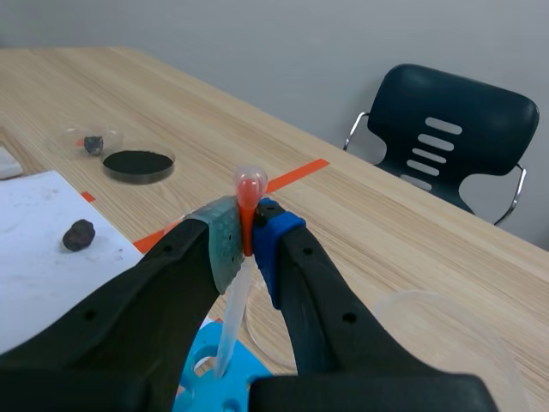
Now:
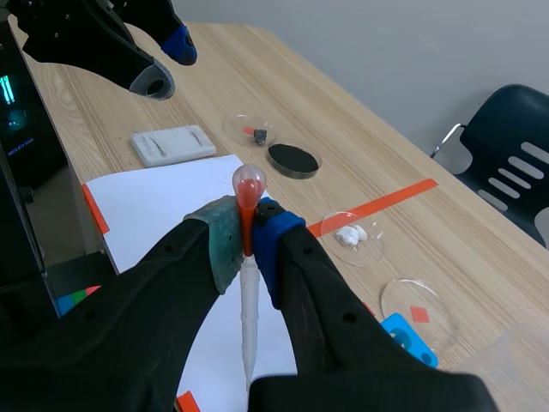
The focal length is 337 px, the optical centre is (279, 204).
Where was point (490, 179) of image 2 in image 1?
[408, 162]
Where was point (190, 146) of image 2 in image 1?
out of view
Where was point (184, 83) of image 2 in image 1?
[5, 106]
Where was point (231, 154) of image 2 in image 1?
[49, 171]
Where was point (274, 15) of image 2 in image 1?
[153, 40]
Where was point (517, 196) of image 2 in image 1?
[437, 172]
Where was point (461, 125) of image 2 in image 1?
[365, 114]
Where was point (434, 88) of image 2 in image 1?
[330, 84]
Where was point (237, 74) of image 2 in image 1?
[83, 90]
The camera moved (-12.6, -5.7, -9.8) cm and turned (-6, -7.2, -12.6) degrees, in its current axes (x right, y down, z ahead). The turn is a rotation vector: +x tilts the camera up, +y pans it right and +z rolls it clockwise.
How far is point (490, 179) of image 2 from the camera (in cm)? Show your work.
Match in image 1: (408, 162)
Lens distortion: small
With the camera's turn undone = (408, 162) rotated by (6, 7.2, 12.6) degrees = (472, 159)
Shift in y = 159 - 179 = -20 px
Pixels from centre = 159 - 204 = -45 px
Depth = (focal length * move down - pixels from centre * move ahead) / shift = (337 * (-5.7) - (-45) * (-9.8)) / (-20) = (-1920.9 - 441) / (-20) = -2361.9 / (-20) = 118.1 cm
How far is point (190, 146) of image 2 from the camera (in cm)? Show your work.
Match in image 1: out of view, so can't triangulate
Depth ~ 47.3 cm
